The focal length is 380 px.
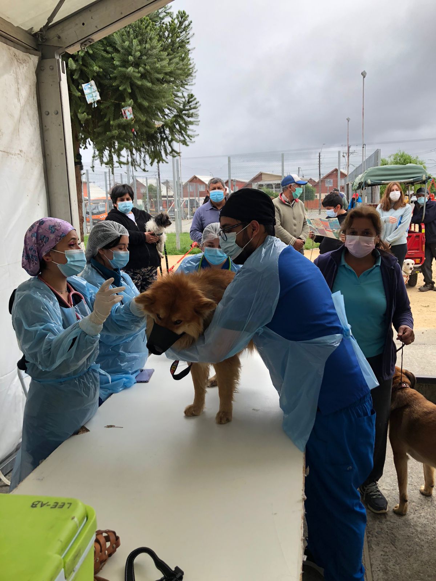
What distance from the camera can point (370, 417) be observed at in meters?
1.78

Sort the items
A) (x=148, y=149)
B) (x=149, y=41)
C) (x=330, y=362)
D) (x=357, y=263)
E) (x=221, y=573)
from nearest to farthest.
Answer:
(x=221, y=573)
(x=330, y=362)
(x=357, y=263)
(x=149, y=41)
(x=148, y=149)

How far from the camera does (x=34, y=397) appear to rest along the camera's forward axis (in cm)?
192

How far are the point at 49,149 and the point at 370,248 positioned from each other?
9.73 ft

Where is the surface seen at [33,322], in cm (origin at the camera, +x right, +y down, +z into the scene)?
(-87, 15, 178)

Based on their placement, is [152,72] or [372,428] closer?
[372,428]

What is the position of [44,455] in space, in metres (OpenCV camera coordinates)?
(-0.89, 0.85, 1.94)

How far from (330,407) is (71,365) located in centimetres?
119

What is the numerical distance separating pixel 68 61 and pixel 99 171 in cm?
1059

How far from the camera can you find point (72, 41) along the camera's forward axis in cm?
331

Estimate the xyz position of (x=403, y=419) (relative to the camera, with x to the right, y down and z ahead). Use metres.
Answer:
(1.30, 0.90, 2.64)

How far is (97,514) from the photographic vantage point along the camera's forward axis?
4.33ft

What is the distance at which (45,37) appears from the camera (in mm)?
3316

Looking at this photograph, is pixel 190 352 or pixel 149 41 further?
pixel 149 41

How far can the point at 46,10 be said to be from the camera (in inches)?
120

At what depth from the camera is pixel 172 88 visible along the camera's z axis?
7113 mm

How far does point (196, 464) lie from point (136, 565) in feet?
1.60

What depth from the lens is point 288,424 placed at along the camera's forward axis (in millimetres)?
1772

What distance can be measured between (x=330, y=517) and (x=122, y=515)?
97 cm

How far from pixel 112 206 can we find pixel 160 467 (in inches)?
168

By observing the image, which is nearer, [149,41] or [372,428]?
[372,428]

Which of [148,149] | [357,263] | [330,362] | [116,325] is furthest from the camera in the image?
[148,149]

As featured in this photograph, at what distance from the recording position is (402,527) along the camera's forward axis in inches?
100
